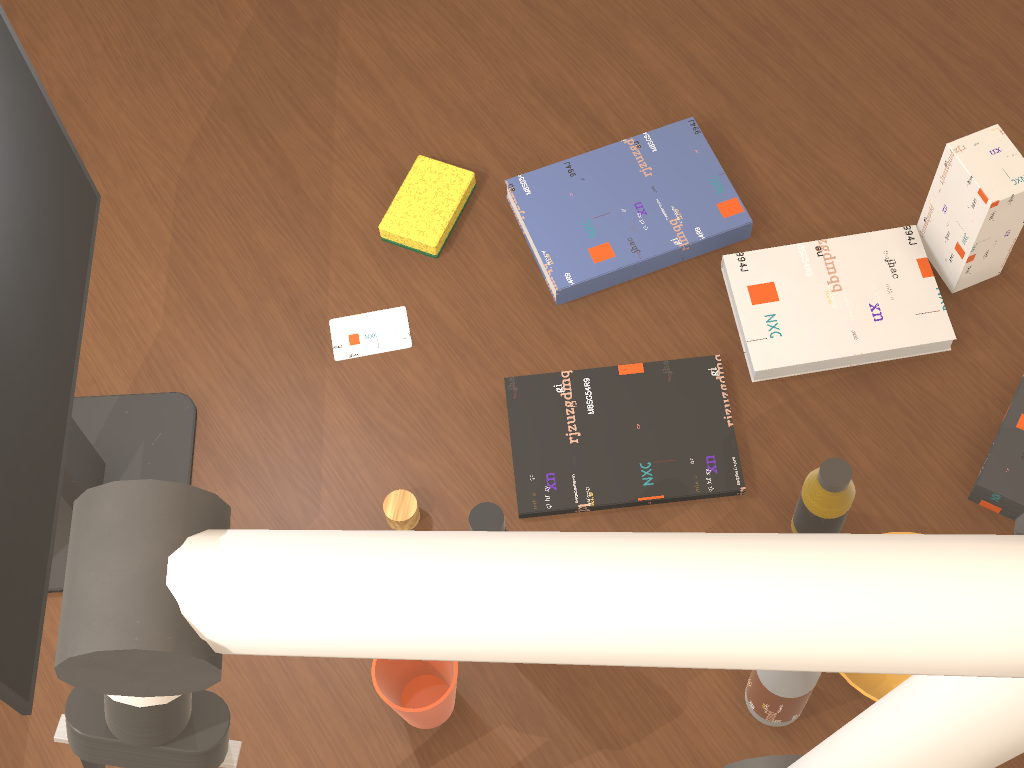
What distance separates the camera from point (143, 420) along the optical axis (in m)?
1.479

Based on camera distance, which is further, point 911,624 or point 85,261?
point 85,261

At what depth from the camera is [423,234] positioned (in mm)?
1554

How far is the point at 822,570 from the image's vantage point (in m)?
0.682

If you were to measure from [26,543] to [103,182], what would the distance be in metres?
0.584

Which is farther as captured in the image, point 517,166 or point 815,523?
point 517,166

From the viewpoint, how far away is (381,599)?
28.72 inches

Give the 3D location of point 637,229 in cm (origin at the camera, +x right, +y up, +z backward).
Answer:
(13.9, 17.1, -153.9)

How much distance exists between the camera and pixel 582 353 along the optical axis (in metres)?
1.503

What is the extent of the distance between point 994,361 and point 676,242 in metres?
0.361

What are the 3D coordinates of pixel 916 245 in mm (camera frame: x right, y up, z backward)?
(442, 152, -1519)

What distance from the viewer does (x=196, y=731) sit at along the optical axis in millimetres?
893

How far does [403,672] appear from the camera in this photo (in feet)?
4.311

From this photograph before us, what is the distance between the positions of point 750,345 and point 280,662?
1.912 ft

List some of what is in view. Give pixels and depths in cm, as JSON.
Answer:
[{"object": "book", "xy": [622, 437], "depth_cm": 144.0}, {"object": "bottle", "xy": [825, 499], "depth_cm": 129.6}]

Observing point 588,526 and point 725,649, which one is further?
point 588,526

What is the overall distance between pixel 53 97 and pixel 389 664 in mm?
874

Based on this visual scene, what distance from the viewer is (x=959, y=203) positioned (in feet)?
4.681
